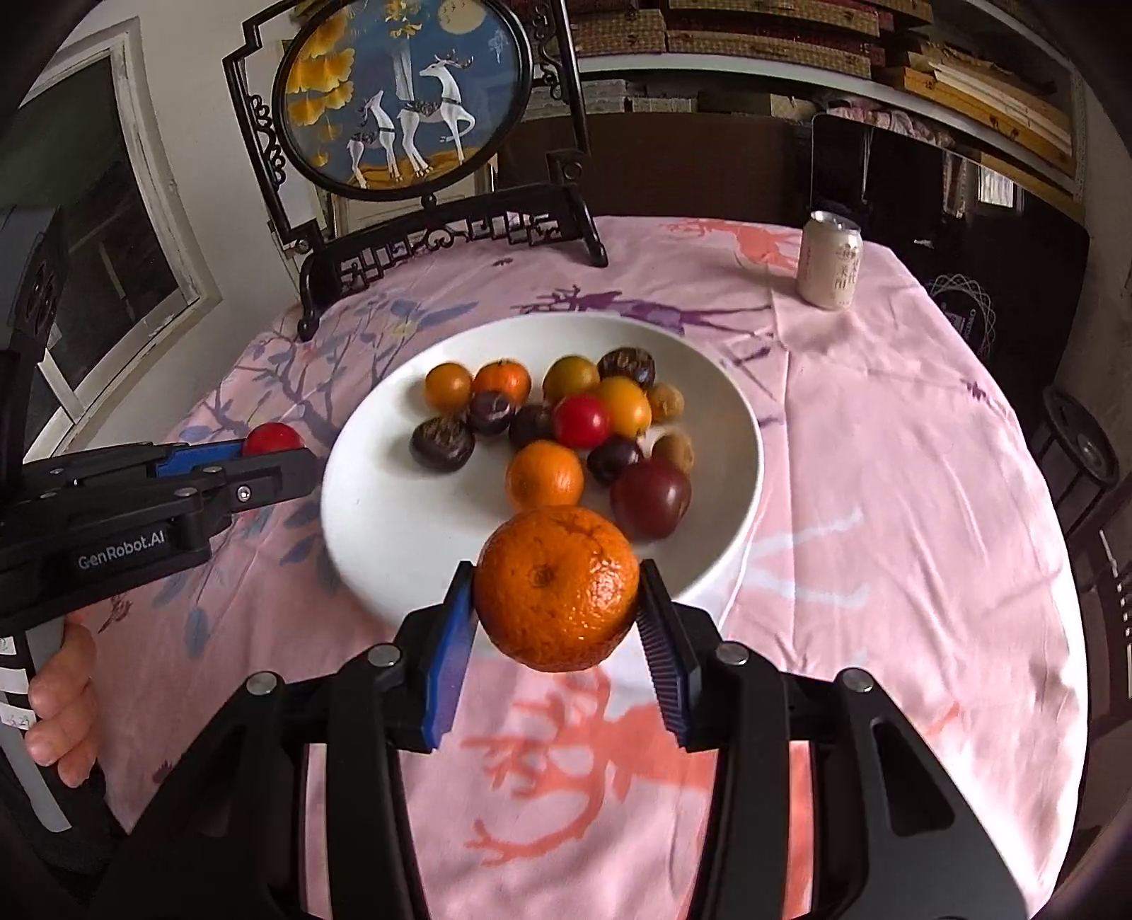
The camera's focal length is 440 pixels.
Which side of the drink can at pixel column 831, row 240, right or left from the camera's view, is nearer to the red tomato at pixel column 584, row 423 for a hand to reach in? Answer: Left
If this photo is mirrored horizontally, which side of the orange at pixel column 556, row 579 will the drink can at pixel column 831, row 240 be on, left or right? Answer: Left
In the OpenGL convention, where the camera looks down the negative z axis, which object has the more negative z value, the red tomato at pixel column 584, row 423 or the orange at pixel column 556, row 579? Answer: The red tomato
